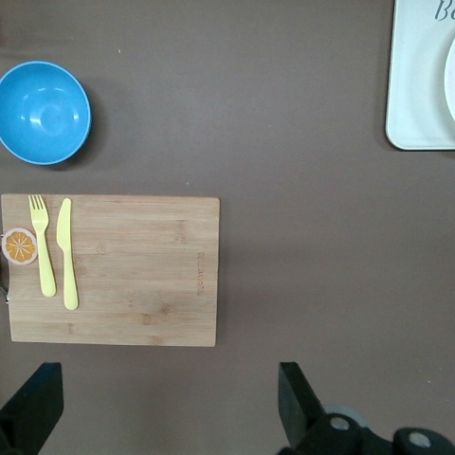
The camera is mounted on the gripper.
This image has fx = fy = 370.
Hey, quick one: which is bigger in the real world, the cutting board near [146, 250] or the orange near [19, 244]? the cutting board
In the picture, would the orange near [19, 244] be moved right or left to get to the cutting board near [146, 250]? right
